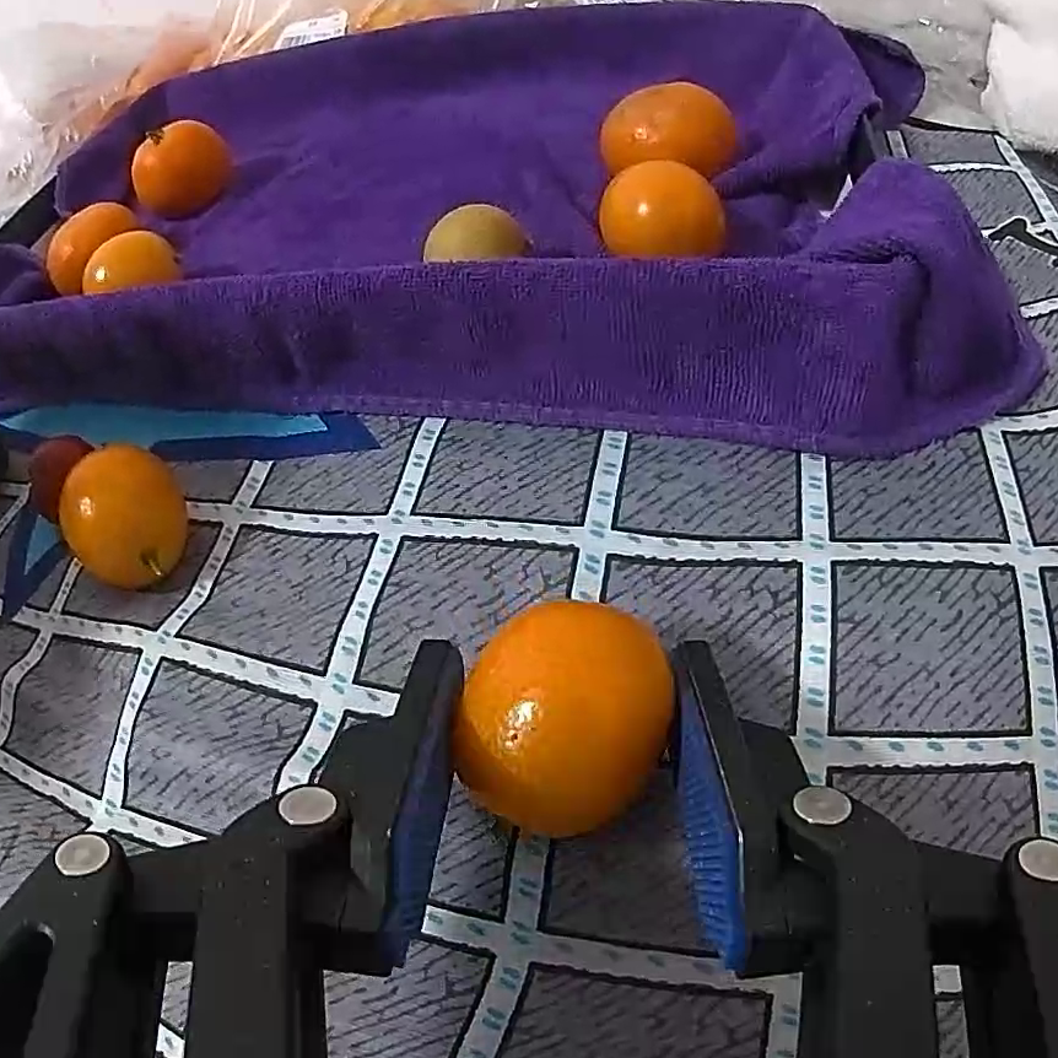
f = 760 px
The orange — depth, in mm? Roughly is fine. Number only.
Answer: 97
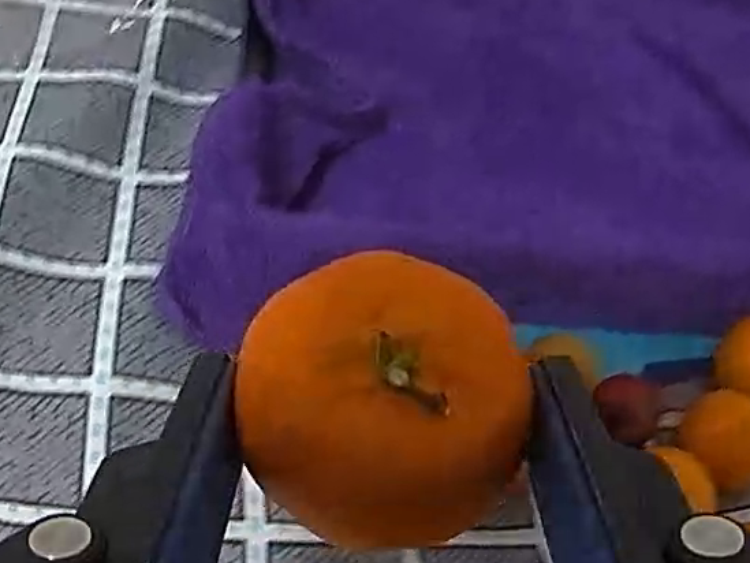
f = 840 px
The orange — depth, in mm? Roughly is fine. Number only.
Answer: 98
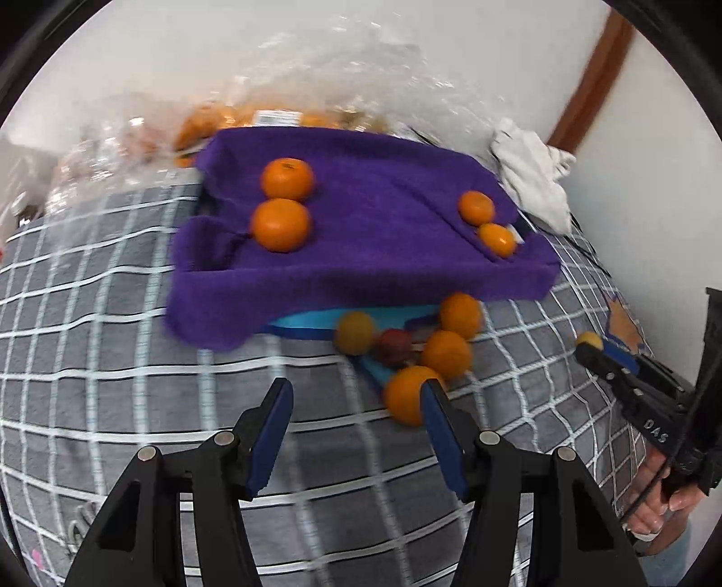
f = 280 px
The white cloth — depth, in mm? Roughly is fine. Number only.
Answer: 313
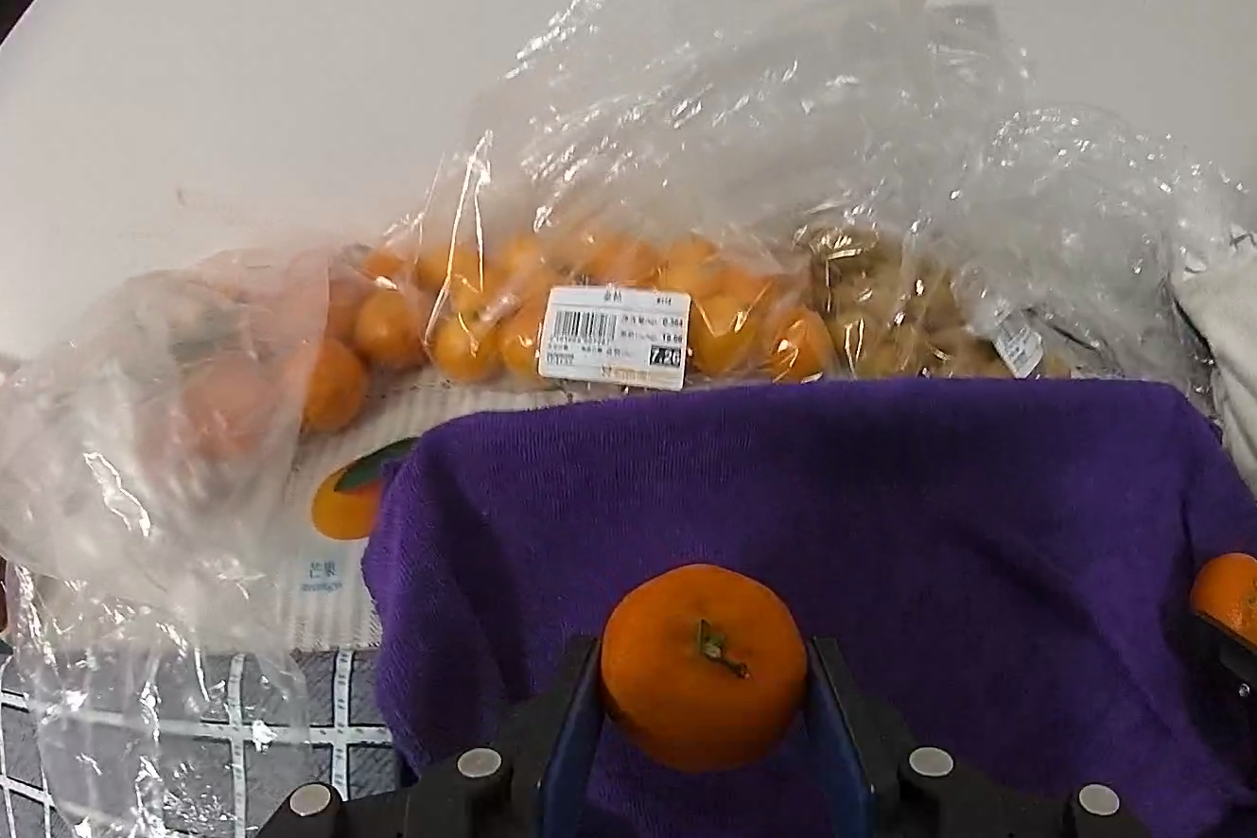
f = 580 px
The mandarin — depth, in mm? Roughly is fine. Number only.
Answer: 101
